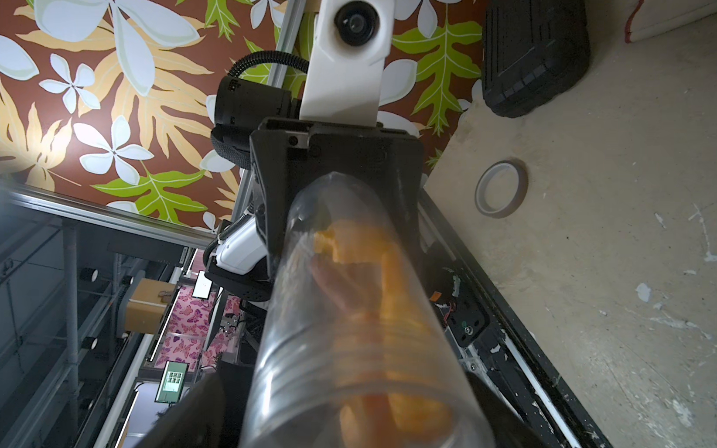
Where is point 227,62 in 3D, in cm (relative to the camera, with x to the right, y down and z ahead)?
(-25.9, -29.5, 55.4)

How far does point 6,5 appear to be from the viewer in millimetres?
440

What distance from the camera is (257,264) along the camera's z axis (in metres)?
0.472

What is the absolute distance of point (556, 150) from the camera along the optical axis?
451 mm

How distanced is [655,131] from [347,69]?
15.29 inches

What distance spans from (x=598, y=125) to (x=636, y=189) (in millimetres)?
100

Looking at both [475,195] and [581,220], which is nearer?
[581,220]

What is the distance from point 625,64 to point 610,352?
1.083 feet

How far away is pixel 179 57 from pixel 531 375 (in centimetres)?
75.5

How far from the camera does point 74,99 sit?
526 mm

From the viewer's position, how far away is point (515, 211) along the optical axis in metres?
0.489

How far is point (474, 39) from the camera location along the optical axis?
2.105ft

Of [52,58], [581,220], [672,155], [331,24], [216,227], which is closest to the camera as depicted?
[331,24]

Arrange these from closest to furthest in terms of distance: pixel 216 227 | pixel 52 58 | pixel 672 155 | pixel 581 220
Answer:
1. pixel 672 155
2. pixel 581 220
3. pixel 52 58
4. pixel 216 227

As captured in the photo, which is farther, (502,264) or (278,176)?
(502,264)

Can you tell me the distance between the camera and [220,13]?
512 millimetres

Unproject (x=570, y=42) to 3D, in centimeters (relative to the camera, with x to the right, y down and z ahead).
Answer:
(28.5, -23.0, 41.9)

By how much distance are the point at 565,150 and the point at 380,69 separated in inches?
15.64

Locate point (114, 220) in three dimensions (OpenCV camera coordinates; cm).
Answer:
(-57.3, -0.8, 64.5)

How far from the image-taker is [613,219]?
1.207 feet

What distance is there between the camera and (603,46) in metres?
0.428

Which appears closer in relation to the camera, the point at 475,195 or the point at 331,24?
the point at 331,24

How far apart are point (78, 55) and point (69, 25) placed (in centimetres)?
4.3
